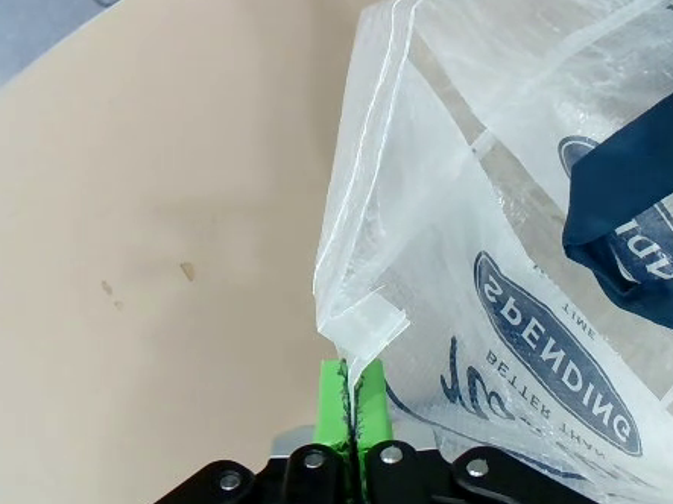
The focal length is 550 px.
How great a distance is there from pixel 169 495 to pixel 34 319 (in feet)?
1.04

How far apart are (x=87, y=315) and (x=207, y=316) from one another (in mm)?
87

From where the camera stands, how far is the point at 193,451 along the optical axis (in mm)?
356

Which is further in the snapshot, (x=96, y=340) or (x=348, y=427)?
(x=96, y=340)

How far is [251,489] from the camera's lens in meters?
0.10

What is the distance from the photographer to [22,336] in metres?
0.35

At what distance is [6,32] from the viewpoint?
1.22 metres

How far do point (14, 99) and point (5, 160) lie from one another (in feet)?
0.15

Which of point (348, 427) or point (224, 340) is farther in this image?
point (224, 340)

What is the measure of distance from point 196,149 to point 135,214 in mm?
59

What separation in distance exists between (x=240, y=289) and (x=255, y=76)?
5.41 inches

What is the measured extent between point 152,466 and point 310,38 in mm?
312

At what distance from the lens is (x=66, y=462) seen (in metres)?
0.36

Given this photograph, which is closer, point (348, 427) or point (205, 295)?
point (348, 427)

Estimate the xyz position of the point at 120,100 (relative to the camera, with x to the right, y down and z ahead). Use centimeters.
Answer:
(-14.7, -10.1, 34.4)

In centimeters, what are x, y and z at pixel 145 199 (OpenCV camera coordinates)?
(-12.6, -3.4, 34.7)

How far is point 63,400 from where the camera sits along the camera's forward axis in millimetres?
355

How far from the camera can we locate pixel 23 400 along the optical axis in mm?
355

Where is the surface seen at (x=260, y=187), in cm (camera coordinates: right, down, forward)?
(-4.9, -4.1, 34.7)

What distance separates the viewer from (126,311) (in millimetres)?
351

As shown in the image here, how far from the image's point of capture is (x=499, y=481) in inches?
3.72
